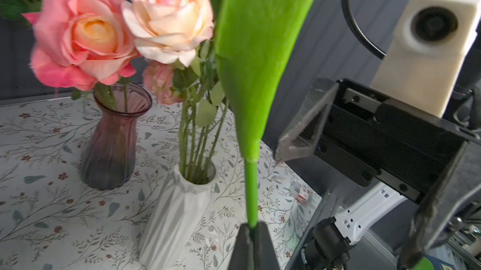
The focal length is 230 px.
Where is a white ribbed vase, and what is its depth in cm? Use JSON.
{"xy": [183, 199], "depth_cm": 33.5}
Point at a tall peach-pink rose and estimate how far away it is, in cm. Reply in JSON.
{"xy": [85, 51], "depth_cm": 17.6}
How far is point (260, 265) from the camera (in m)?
0.070
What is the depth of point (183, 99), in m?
0.289
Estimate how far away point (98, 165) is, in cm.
45.1
